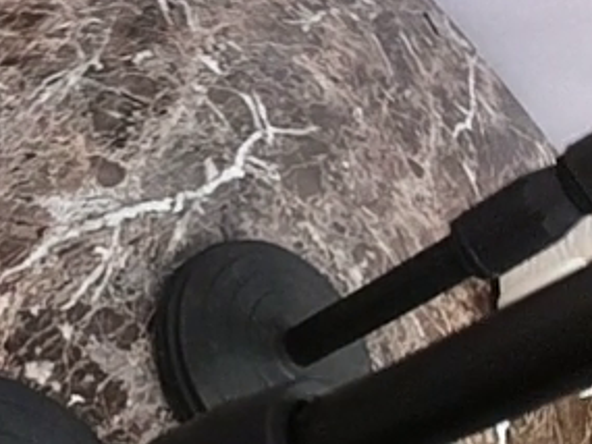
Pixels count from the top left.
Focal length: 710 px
- Pixel <283, 237> — depth, in cm? Tell me briefly.
- From where the picture was taken, pixel <283, 237> is about 34.8 centimeters away.
- Pixel <187, 142> — depth, in cm? Tell me briefly.
- From where the picture was taken, pixel <187, 142> is about 33.5 centimeters away.
- Pixel <472, 177> — depth, in cm? Tell me briefly.
- From where the picture was taken, pixel <472, 177> is about 53.8 centimeters away.
- Pixel <447, 23> — depth, in cm? Tell me briefly.
- From where the picture was taken, pixel <447, 23> is about 69.1 centimeters away.
- Pixel <318, 291> — depth, in cm? Tell me briefly.
- From where the picture was taken, pixel <318, 291> is about 31.6 centimeters away.
